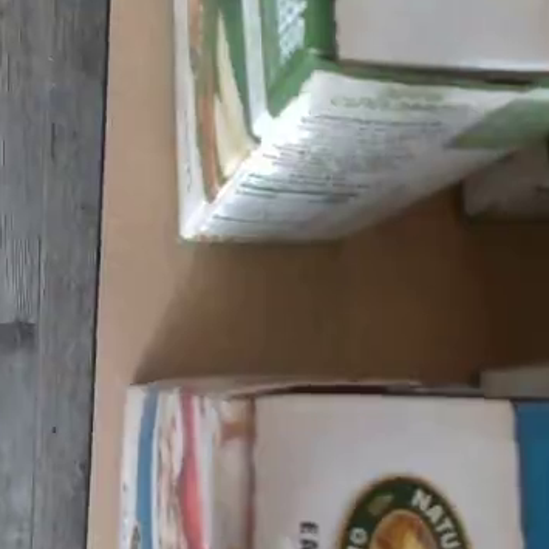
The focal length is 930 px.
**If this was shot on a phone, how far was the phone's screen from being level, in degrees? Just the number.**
12

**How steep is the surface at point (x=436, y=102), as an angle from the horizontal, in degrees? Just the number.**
90

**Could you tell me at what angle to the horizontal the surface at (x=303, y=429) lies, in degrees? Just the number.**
5

